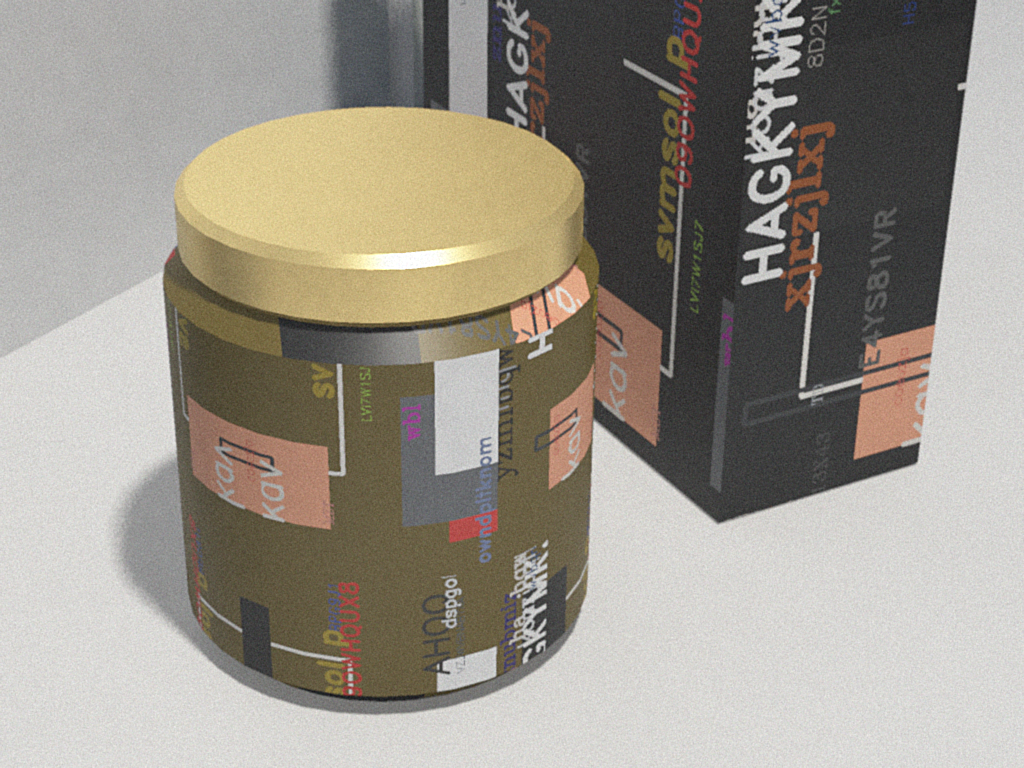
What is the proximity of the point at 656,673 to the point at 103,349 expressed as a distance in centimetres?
20.8

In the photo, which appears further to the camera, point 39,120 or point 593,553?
point 39,120

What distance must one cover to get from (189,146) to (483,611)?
245mm

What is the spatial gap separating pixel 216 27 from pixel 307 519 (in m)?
0.250

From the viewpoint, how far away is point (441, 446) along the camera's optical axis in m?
0.369

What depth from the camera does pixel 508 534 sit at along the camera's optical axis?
386mm

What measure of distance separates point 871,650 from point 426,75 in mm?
223

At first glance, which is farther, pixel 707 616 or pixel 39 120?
pixel 39 120

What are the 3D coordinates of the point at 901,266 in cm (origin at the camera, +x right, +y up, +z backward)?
(9.3, 2.8, -45.7)

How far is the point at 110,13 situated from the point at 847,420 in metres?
0.235

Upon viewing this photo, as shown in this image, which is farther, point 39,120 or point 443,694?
point 39,120

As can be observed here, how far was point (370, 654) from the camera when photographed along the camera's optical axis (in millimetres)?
389

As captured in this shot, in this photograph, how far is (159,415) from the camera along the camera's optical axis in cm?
50.9

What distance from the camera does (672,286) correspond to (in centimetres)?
45.8

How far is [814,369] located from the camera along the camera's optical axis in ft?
1.502

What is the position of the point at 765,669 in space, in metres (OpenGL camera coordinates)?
(0.054, -0.061, -0.414)

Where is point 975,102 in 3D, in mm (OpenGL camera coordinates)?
(176, 107, -730)

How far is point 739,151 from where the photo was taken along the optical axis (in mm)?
421

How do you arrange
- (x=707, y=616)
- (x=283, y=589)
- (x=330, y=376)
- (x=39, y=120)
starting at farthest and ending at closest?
(x=39, y=120) → (x=707, y=616) → (x=283, y=589) → (x=330, y=376)

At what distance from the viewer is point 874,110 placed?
0.432m

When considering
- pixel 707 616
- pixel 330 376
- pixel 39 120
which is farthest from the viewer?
pixel 39 120

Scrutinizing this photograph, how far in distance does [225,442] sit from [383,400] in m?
0.037

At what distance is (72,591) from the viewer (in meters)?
0.437
